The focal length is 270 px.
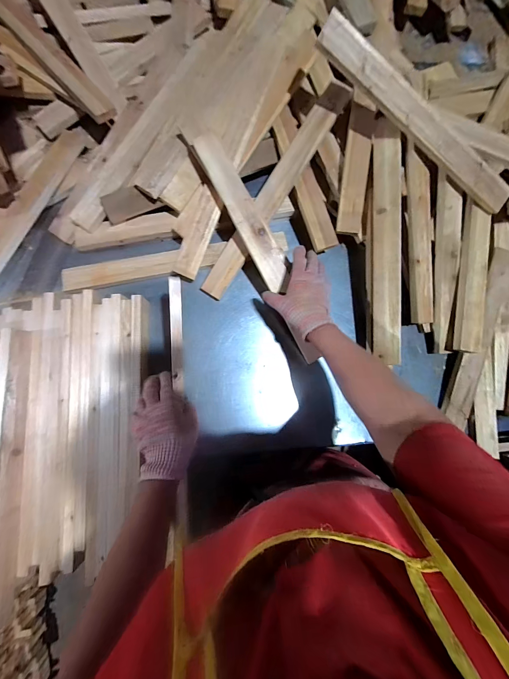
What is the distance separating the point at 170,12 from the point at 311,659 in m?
1.104

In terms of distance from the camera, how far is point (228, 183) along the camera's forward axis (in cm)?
52.3

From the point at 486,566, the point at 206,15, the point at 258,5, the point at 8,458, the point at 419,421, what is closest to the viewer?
the point at 486,566

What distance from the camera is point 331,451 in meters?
0.764

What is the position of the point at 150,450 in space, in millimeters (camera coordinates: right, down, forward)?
(-161, 171, 419)

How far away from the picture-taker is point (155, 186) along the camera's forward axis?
54.2cm

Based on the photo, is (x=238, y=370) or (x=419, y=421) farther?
(x=238, y=370)

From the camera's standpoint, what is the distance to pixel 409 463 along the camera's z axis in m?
0.297

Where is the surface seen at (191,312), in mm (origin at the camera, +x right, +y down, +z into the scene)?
(-140, -61, 602)

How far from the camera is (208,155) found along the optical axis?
51.1 cm

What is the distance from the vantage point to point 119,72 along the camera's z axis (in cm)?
63.5

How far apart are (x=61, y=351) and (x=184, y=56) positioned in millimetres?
697

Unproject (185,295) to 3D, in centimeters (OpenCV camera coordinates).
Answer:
(-15.5, -10.0, 60.4)

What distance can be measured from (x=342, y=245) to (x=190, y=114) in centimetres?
44.3

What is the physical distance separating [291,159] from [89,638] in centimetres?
79.5

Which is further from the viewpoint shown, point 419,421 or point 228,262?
point 228,262

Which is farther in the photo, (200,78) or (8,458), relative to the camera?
(200,78)

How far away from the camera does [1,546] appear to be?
1.478 feet

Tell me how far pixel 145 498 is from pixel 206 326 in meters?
0.340

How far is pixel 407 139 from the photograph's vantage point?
0.557 m

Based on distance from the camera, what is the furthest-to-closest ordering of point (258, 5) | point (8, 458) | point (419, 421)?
1. point (258, 5)
2. point (8, 458)
3. point (419, 421)

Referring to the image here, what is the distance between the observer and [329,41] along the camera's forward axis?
1.517ft

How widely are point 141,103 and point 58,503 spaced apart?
840mm
